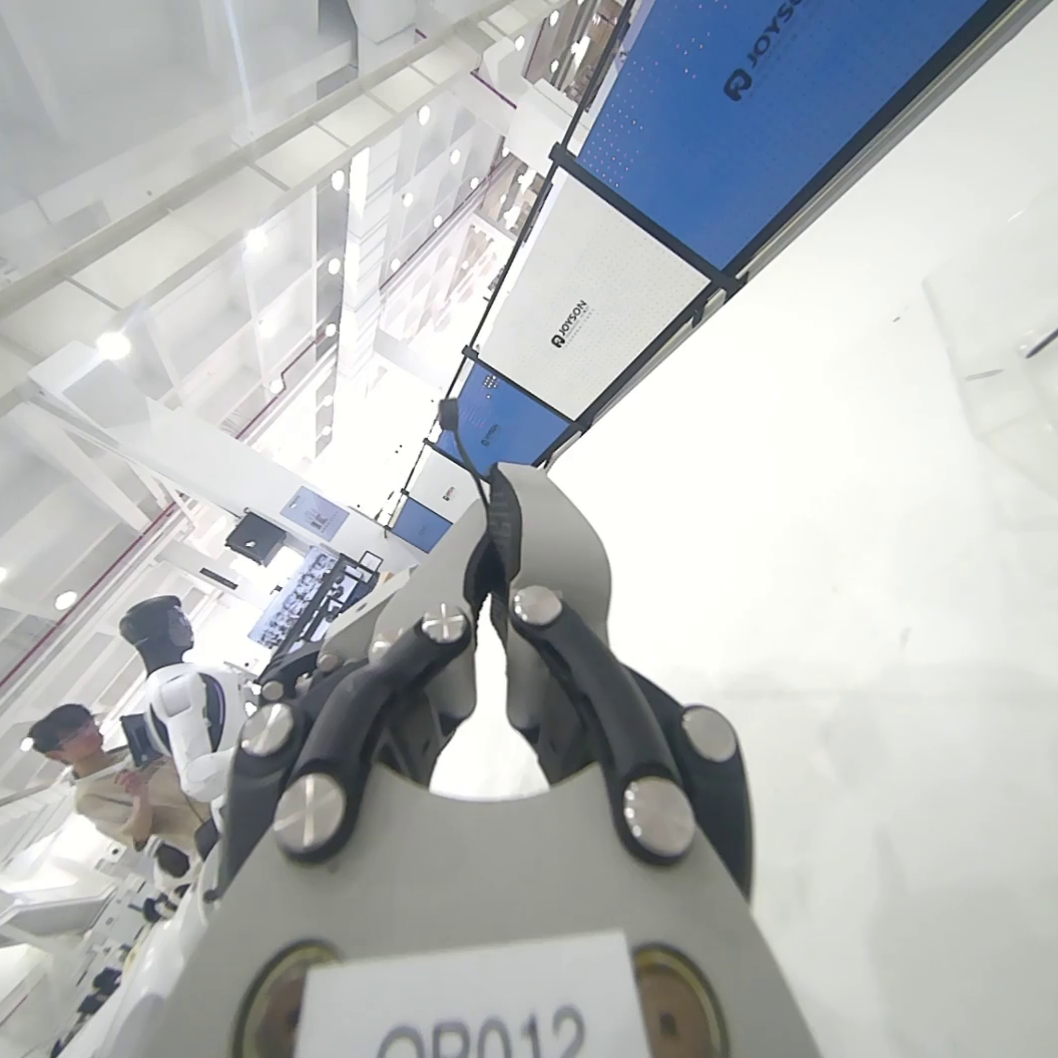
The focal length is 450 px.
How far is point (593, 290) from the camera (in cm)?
223.2
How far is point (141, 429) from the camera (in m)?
3.581
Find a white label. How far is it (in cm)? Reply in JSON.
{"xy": [562, 997], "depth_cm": 4.5}
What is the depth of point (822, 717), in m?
0.155
